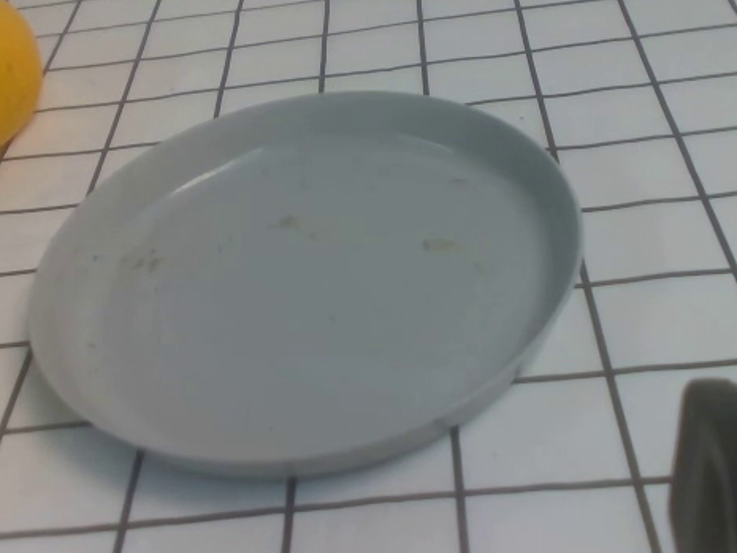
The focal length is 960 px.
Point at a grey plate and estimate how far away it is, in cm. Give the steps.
Pixel: (306, 286)
Endpoints: (33, 341), (580, 231)
Size in pixels = √((580 - 33)² + (341 - 231)²) = 558 px
Actual size ≈ 19.7 cm
Depth = focal length × actual size / size in pixels = 960 × 19.7 / 558 = 33.9 cm
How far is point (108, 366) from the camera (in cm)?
34.3
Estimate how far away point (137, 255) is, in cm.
38.8
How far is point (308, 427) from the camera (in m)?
0.311
